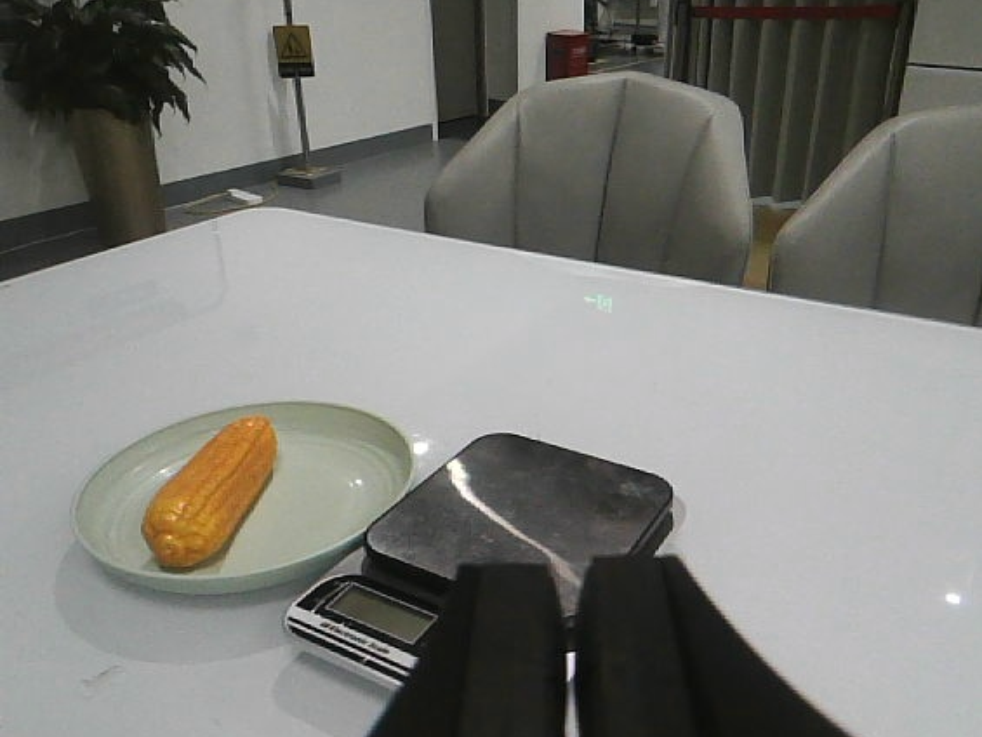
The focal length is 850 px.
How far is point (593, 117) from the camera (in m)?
1.259
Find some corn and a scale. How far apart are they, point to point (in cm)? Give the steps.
Corn: pixel (195, 515), depth ≈ 47.3 cm
Scale: pixel (515, 497), depth ≈ 49.0 cm
Gap across the image ≈ 17.5 cm
Depth gap = 49.0 - 47.3 = 1.7 cm
Total distance = sqrt(gap across the image^2 + depth gap^2) = sqrt(17.5^2 + 1.7^2) = 17.6 cm
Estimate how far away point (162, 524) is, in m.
0.463
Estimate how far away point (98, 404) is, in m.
0.674
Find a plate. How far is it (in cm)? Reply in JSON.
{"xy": [345, 461], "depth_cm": 57.9}
